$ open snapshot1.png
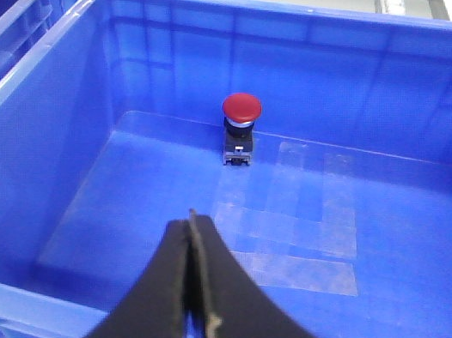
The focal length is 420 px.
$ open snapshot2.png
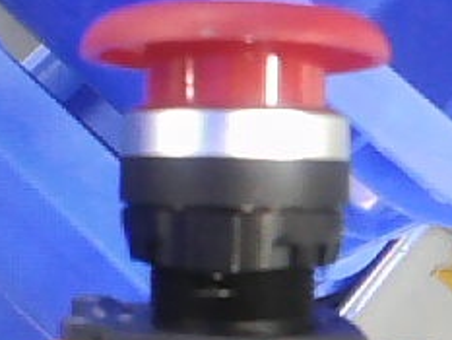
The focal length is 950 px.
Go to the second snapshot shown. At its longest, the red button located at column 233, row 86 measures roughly 3.5 cm.
